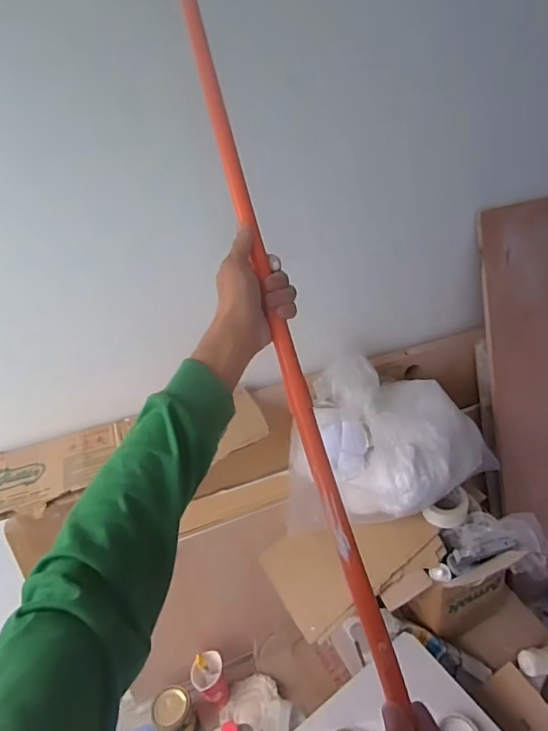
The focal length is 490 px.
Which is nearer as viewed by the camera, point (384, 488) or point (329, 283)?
point (384, 488)

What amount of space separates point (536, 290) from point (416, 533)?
2.674ft

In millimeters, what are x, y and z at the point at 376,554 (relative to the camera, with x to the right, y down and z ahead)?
(257, 471, 1253)

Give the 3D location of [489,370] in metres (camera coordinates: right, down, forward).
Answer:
(0.662, 0.013, 1.500)

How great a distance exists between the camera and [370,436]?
1.262 m

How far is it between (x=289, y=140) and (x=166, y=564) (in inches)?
42.97

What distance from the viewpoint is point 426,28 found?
110.7cm

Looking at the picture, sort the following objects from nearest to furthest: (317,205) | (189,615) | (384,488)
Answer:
(384,488)
(317,205)
(189,615)

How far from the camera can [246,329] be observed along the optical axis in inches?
19.06

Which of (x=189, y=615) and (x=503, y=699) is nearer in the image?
(x=503, y=699)

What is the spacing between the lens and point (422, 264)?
1.392 metres

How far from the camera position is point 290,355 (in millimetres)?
505

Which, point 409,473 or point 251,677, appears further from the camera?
point 251,677

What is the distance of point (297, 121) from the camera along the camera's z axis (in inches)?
46.56

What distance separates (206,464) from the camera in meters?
0.448

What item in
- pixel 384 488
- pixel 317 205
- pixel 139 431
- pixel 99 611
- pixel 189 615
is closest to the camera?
pixel 99 611

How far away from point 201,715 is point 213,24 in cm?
175.0

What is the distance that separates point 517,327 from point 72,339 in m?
1.306

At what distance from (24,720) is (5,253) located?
116.3 centimetres

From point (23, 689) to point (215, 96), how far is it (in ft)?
1.914

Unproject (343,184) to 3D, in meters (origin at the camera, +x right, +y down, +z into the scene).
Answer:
(0.181, -0.471, 1.253)

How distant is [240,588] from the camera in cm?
158.0

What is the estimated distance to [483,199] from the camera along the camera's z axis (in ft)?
4.484
